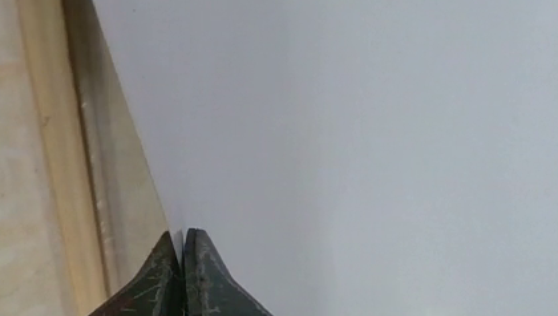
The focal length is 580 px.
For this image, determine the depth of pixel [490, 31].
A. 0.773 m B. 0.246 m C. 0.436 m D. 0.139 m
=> B.
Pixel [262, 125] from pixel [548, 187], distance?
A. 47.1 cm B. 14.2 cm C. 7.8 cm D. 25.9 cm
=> B.
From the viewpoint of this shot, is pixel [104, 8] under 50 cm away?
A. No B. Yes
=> B.
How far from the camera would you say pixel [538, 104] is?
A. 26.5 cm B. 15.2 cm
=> A.
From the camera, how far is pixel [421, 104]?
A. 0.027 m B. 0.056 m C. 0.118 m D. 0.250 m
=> D.
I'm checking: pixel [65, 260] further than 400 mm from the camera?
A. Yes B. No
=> B.
